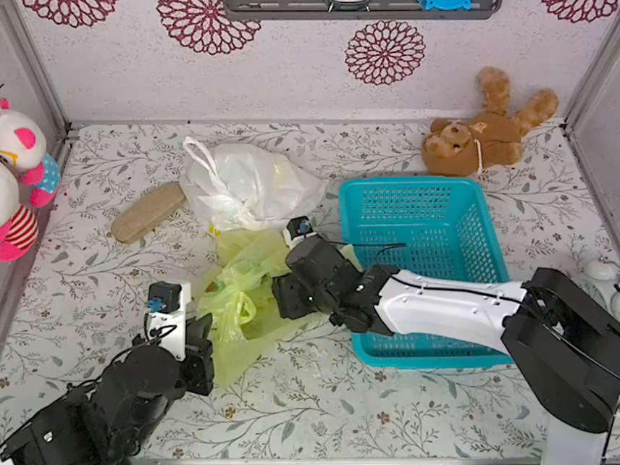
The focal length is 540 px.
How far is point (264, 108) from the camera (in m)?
1.263
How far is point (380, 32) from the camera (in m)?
1.111
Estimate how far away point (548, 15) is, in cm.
107.7
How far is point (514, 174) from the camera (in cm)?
114.8
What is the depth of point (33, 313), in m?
0.945
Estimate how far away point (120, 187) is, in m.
1.128
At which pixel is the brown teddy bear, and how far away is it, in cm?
(453, 150), 107.5 cm
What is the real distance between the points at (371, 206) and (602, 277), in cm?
43.6
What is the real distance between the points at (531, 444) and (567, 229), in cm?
43.1
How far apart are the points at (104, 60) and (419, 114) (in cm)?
72.2
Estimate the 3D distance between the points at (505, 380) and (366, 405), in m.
0.232
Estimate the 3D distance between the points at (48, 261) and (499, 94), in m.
0.980
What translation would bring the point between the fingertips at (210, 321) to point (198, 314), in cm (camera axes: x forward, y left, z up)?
-2.3, 1.2, 1.6
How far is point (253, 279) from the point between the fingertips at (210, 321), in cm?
8.3
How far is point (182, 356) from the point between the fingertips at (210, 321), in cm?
10.5
